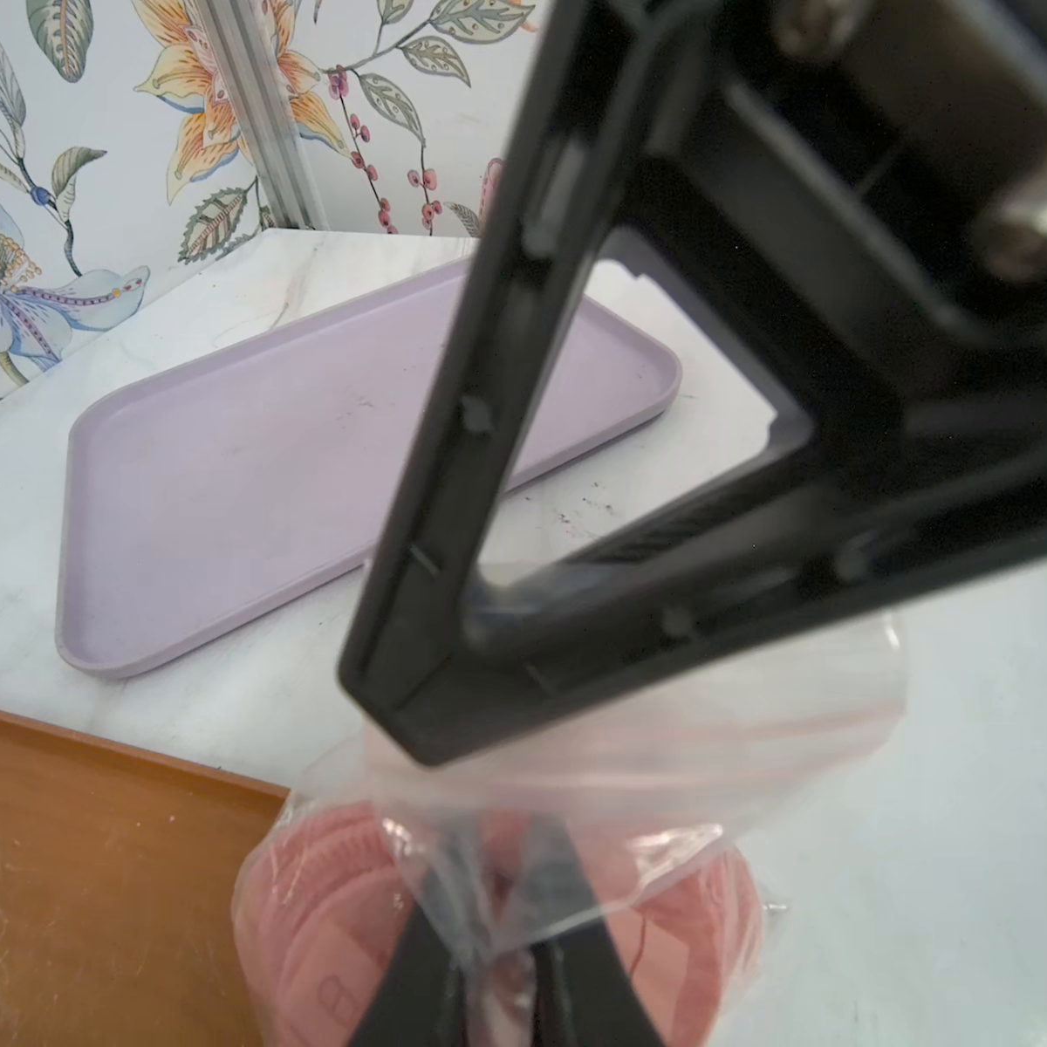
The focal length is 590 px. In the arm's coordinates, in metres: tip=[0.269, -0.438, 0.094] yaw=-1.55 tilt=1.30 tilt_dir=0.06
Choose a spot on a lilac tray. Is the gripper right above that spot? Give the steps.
Lilac tray: at (237, 463)
Going straight down, the gripper lands at: (549, 971)
Offset right in the picture ≈ -0.154 m
Offset up in the picture ≈ 0.211 m
Picture right, in the arm's axes = (cos(yaw), sin(yaw)) = (cos(-1.55), sin(-1.55)) = (0.021, -1.000)
Picture up, in the arm's axes = (-sin(yaw), cos(yaw)) = (1.000, 0.021)
Move = offset right × picture right + offset up × picture up = -0.154 × (0.021, -1.000) + 0.211 × (1.000, 0.021) = (0.208, 0.158) m
Goal = tip + move = (0.269, -0.438) + (0.208, 0.158) = (0.477, -0.280) m
Distance to move = √(0.208² + 0.158²) = 0.261 m
Lined up (within 0.02 m)? 0.261 ≥ 0.02, so no
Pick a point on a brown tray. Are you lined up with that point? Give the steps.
Brown tray: at (63, 848)
Going straight down, the gripper lands at: (549, 971)
Offset right in the picture ≈ -0.152 m
Offset up in the picture ≈ 0.034 m
Picture right, in the arm's axes = (cos(yaw), sin(yaw)) = (cos(-1.55), sin(-1.55)) = (0.021, -1.000)
Picture up, in the arm's axes = (-sin(yaw), cos(yaw)) = (1.000, 0.021)
Move = offset right × picture right + offset up × picture up = -0.152 × (0.021, -1.000) + 0.034 × (1.000, 0.021) = (0.031, 0.153) m
Goal = tip + move = (0.269, -0.438) + (0.031, 0.153) = (0.300, -0.285) m
Distance to move = √(0.031² + 0.153²) = 0.156 m
Lined up (within 0.02 m)? 0.156 ≥ 0.02, so no
